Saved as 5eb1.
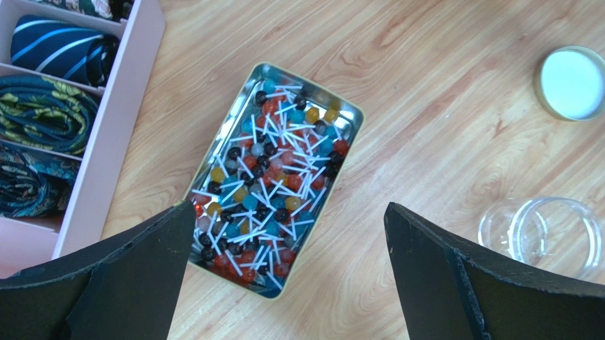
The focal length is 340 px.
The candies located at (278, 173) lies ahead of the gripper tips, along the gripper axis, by 5.1 inches.
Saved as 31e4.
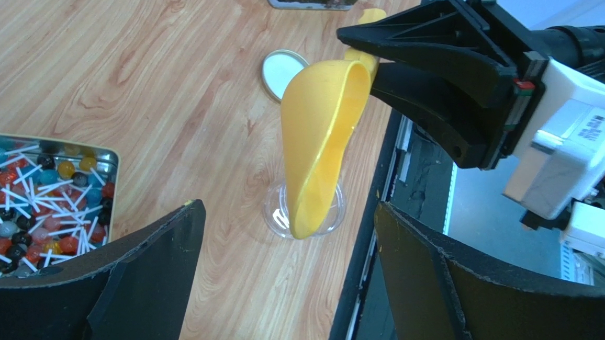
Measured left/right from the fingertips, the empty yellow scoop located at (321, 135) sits 0.6 inches to the right.
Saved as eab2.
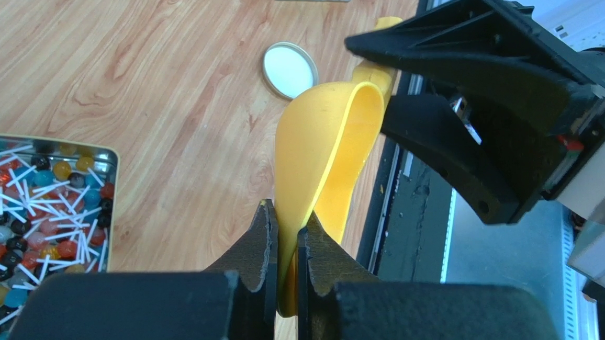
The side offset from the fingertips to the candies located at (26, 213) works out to 8.8 inches to the left.
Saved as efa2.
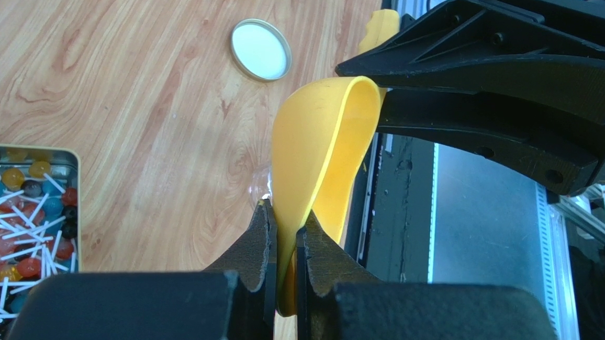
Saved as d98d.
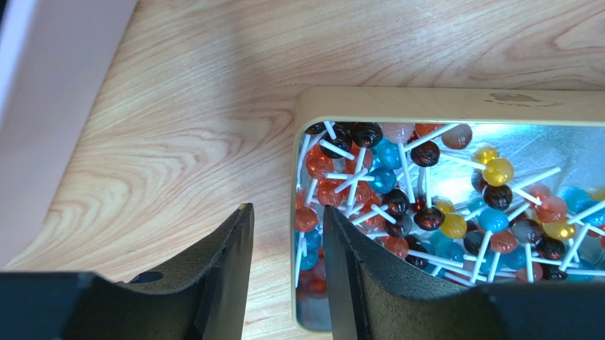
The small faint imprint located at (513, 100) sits 4.3 inches from the gripper's fingertips.
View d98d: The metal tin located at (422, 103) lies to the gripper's right.
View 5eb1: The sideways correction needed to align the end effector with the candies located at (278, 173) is 0.5 inches to the left.
